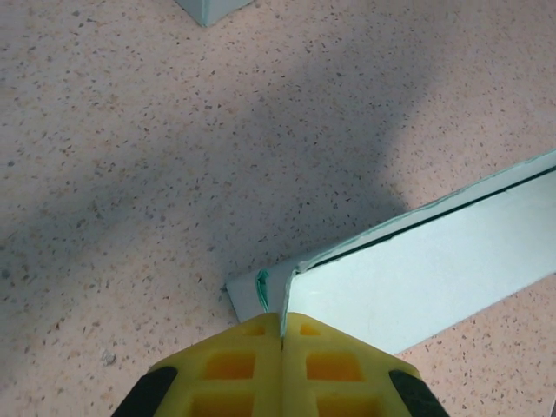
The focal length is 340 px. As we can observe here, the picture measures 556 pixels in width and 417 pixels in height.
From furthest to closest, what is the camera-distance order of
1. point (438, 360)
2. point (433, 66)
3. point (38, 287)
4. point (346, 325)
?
point (433, 66) → point (438, 360) → point (38, 287) → point (346, 325)

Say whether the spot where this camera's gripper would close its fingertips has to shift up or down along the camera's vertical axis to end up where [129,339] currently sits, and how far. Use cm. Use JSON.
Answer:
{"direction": "down", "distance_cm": 4.0}

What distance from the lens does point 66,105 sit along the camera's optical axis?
0.21m

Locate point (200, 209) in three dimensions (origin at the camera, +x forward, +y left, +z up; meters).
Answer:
(0.217, 0.050, -0.001)

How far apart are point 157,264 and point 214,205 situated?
0.165 ft

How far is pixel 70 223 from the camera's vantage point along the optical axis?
0.638 ft

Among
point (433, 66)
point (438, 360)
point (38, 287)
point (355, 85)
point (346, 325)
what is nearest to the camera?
point (346, 325)

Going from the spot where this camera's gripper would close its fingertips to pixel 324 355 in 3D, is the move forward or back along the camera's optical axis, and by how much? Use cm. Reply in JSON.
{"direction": "back", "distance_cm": 2.3}

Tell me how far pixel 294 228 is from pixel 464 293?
0.409 ft

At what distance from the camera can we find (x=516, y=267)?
131mm

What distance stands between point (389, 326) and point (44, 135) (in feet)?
0.71

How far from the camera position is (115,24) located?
229mm

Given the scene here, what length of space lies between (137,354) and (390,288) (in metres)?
0.15

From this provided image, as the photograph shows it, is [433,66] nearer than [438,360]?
No

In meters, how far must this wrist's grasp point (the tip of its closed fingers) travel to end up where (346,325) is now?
0.03

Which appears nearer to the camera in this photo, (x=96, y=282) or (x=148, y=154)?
(x=96, y=282)

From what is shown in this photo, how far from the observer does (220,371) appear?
2.81 inches

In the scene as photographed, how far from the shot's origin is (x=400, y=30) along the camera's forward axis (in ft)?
1.00

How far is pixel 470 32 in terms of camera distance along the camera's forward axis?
1.084 feet

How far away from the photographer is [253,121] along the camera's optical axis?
0.795 ft

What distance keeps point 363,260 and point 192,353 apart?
0.06 metres

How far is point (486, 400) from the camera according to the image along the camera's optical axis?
0.795 feet

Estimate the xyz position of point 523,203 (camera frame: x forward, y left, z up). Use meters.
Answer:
(0.131, -0.096, 0.002)

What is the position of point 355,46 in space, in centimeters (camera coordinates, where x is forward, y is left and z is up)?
(28.5, -6.6, 13.7)

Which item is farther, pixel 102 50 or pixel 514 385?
pixel 514 385

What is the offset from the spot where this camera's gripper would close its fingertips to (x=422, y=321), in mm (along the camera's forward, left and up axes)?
(25, -50, -6)

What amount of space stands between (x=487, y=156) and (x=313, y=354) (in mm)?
301
